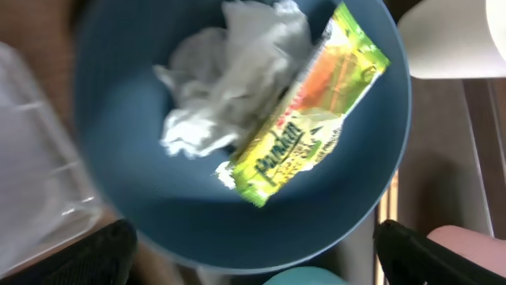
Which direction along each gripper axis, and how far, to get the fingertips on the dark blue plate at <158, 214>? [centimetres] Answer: left: 6.0 / down: 4.0 / forward: 5.5
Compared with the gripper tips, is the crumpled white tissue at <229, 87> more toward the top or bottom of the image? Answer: top
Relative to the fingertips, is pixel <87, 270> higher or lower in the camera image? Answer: lower
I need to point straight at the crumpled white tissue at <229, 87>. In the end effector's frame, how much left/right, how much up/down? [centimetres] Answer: left: 1.5 / up: 3.3
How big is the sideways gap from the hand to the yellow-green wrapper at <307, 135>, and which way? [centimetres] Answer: right: 3.6
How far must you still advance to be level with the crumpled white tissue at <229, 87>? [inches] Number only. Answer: 3.4
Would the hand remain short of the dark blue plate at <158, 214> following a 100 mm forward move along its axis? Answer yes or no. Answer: no
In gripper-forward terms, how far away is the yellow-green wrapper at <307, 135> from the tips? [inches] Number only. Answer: 3.4
